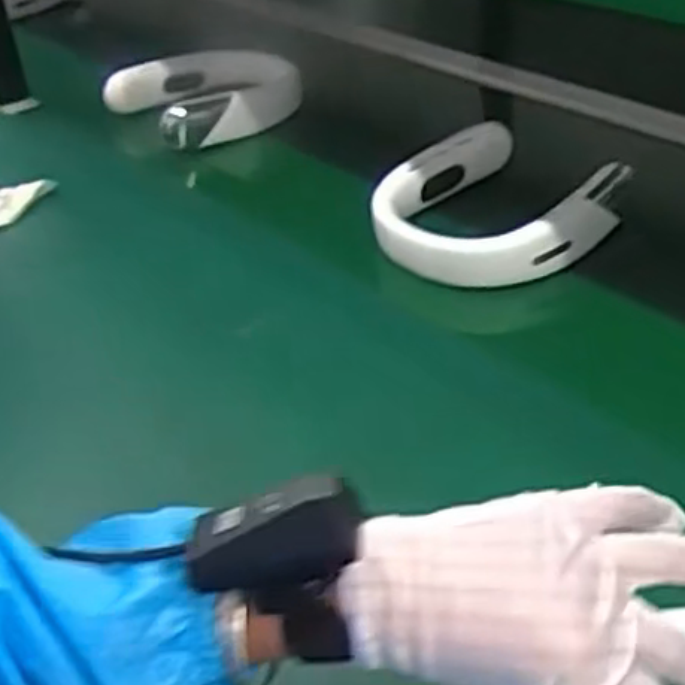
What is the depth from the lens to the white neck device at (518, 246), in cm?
87.7
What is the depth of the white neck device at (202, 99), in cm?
118.9
